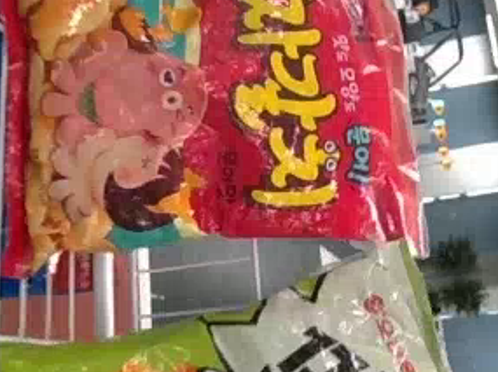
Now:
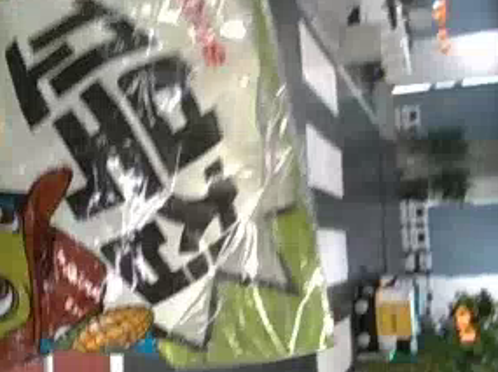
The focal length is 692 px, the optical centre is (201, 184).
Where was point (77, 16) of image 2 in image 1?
[309, 345]
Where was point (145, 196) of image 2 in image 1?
out of view
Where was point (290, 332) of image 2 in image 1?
out of view
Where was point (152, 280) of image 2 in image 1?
out of view
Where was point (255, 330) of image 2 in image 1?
out of view
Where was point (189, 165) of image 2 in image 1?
out of view
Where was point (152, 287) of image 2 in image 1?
out of view
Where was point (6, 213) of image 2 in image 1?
out of view
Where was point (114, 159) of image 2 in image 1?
out of view
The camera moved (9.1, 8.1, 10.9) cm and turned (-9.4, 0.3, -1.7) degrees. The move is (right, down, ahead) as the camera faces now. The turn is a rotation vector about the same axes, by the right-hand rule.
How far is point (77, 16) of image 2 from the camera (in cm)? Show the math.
Same point in image 1: (309, 345)
Lens distortion: small
With the camera's turn undone = (309, 345) rotated by (9.4, -0.3, 1.7) degrees = (300, 232)
Shift in x = 300 - 77 = 223 px
Pixels from centre = 300 - 201 = 99 px
Depth = (focal length · move right - pixels from centre · move ahead) / shift = (692 · 9.1 - 99 · 10.9) / 223 = (6297.2 - 1079.1) / 223 = 5218.1 / 223 = 23.4 cm
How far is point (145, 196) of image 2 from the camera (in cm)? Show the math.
Same point in image 1: out of view, so can't triangulate
Depth ≈ 21.6 cm
